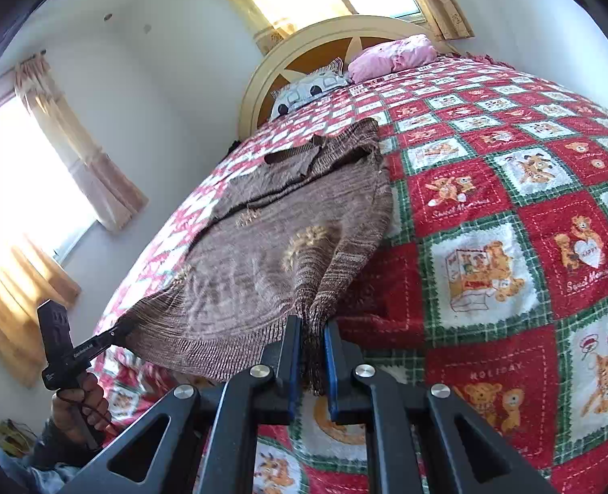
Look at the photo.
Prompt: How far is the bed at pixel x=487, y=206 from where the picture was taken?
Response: Somewhere near 16.3 centimetres.

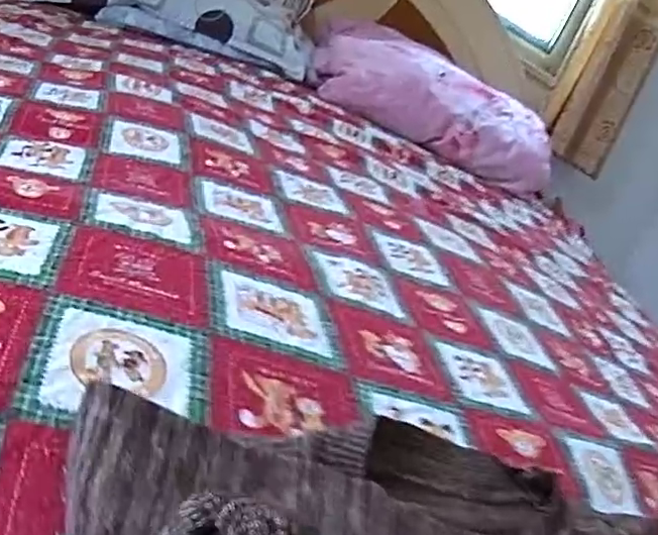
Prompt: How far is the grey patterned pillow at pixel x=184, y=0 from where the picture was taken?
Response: Somewhere near 120.5 centimetres.

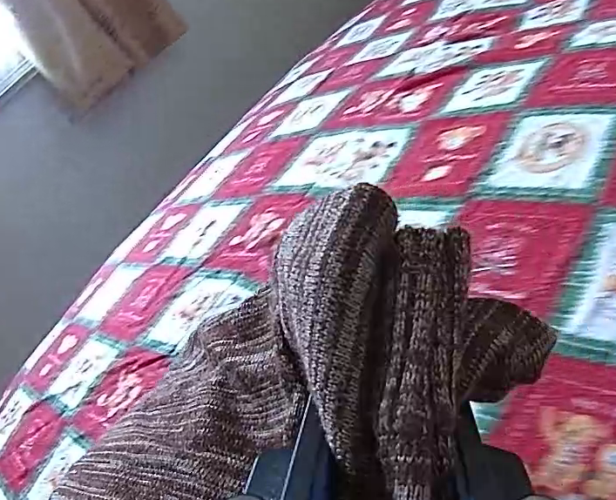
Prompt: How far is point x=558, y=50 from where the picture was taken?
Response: Somewhere near 41.7 centimetres.

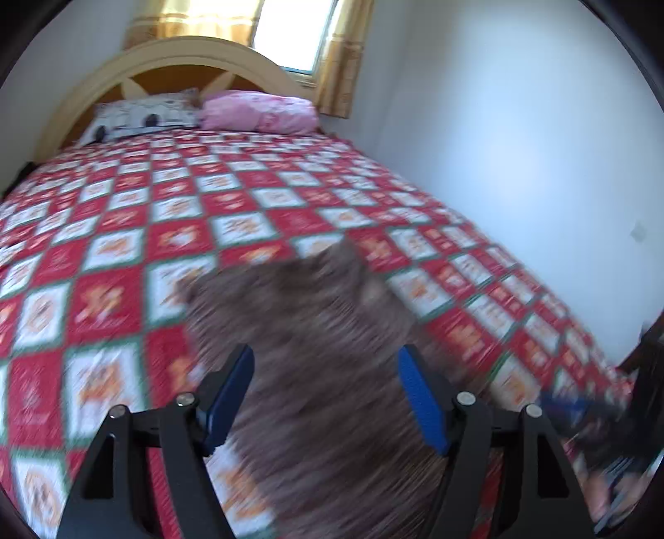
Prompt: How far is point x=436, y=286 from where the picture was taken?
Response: Somewhere near 38.2 centimetres.

